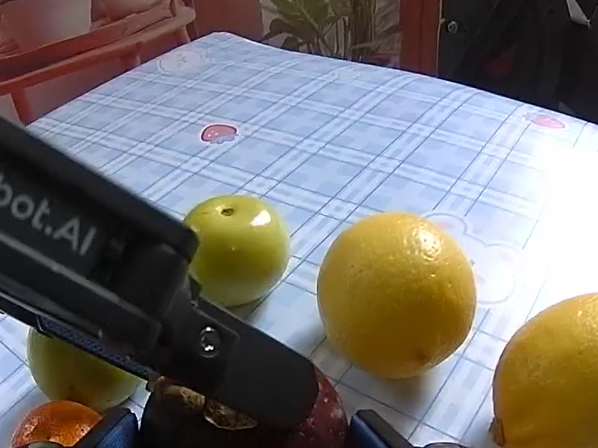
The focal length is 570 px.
Along the camera's viewing axis, the exercise bike at (511, 36) is ninety-four centimetres out.
For the large yellow citrus at (397, 286), the width is six centimetres.
